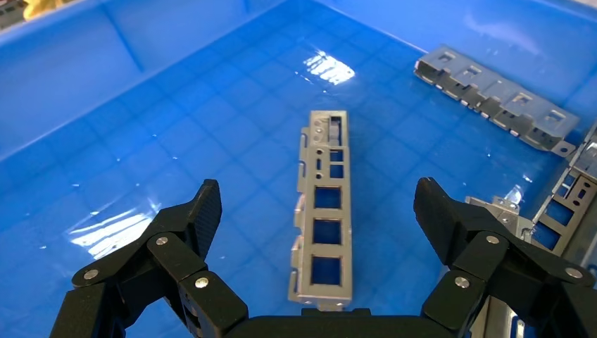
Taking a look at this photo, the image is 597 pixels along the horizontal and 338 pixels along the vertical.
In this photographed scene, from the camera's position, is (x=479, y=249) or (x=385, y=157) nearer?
(x=479, y=249)

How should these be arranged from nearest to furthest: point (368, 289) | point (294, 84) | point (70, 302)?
point (70, 302)
point (368, 289)
point (294, 84)

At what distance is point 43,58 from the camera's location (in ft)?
0.739

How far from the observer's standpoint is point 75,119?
0.856 feet

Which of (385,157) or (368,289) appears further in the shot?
(385,157)

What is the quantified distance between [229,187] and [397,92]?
6.03 inches

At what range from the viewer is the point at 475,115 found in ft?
0.757

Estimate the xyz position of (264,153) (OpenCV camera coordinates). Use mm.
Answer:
(-26, -15, 228)

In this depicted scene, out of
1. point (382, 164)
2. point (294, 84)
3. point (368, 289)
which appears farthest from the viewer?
point (294, 84)

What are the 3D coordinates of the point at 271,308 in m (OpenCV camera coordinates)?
(-0.016, 0.076, 0.171)

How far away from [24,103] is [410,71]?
0.310 m

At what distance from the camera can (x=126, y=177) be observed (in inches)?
8.88

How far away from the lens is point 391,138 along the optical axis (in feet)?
0.738

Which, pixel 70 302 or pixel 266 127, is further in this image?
pixel 266 127

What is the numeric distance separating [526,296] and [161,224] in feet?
0.425

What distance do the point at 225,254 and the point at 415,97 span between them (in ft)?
0.611

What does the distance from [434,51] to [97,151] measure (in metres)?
0.283

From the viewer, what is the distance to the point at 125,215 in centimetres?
20.8

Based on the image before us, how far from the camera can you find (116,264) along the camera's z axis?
0.098 m

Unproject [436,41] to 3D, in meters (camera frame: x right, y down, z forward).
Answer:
(0.118, -0.113, 0.263)

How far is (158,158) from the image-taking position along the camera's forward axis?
233mm

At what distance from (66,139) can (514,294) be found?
31.0 centimetres

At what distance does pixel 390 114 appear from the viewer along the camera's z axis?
0.238 m
